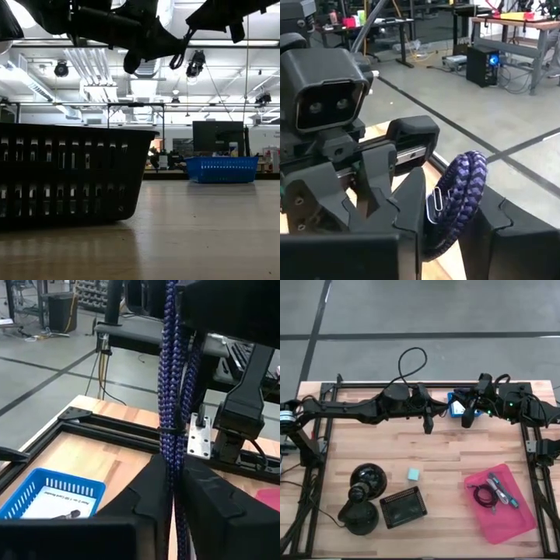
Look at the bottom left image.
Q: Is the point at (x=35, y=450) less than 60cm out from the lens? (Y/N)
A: Y.
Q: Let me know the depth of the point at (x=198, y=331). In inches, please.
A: 3.9
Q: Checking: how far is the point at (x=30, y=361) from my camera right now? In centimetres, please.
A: 326.4
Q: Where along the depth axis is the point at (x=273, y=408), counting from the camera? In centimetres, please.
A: 290.3
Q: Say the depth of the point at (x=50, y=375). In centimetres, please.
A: 299.7
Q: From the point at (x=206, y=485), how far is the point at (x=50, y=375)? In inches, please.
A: 124.3
